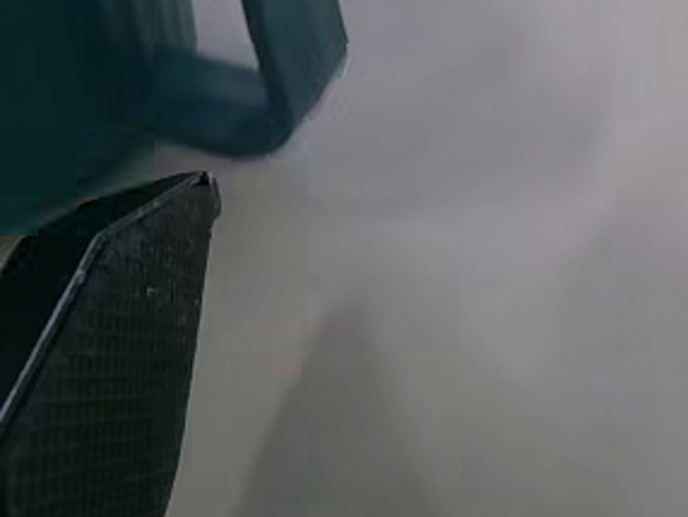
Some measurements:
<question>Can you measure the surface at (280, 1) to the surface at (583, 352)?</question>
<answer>Roughly 6.1 centimeters.</answer>
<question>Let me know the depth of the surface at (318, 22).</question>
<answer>Roughly 12.7 centimeters.</answer>
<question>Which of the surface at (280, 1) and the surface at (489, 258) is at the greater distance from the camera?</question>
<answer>The surface at (489, 258).</answer>
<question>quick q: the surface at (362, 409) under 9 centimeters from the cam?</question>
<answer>No.</answer>
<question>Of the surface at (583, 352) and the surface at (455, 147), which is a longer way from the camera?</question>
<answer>The surface at (455, 147).</answer>
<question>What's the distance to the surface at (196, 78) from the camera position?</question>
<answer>Roughly 13.5 centimeters.</answer>
